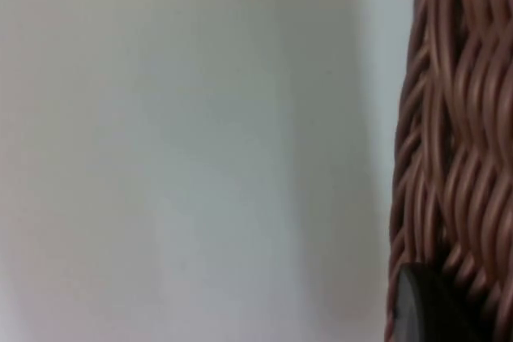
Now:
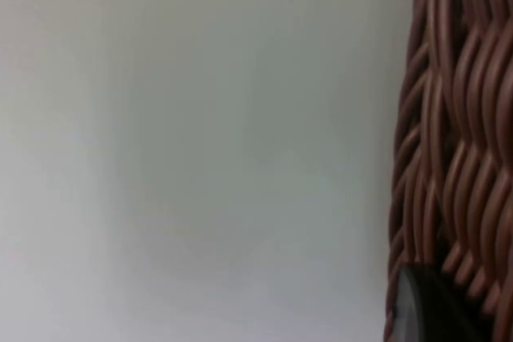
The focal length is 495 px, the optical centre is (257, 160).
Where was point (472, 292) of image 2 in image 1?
on the gripper
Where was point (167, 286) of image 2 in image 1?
out of view
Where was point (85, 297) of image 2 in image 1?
out of view
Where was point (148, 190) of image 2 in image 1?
out of view
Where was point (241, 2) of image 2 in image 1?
out of view
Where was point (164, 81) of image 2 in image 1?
out of view
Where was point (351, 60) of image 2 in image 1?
[114, 151]
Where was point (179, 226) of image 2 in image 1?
out of view
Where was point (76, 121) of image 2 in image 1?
out of view
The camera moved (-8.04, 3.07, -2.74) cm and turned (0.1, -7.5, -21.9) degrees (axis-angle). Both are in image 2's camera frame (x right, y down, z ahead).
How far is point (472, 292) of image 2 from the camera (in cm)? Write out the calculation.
Match in image 1: it moves with the camera, so can't triangulate
Depth ~ 11.8 cm
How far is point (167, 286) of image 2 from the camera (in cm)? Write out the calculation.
Match in image 1: out of view, so can't triangulate
Depth ~ 26.3 cm
